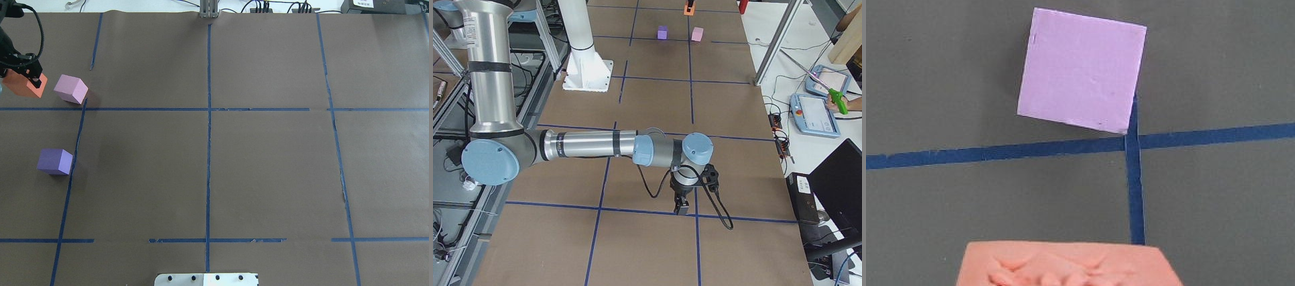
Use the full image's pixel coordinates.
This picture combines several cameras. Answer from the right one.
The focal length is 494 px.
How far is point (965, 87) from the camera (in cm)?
33.3
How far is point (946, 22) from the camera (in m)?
0.33
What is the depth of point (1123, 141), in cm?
33.4
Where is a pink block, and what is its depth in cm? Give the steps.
Location: (1082, 69)
Opposite edges: (1025, 61), (1136, 81)
Size in pixels = √((1136 - 1025)² + (81 - 61)²) = 113 px
Real size ≈ 6.2 cm
Distance from the camera = focal length · real size / size in pixels = 494 · 6.2 / 113 = 27.1 cm
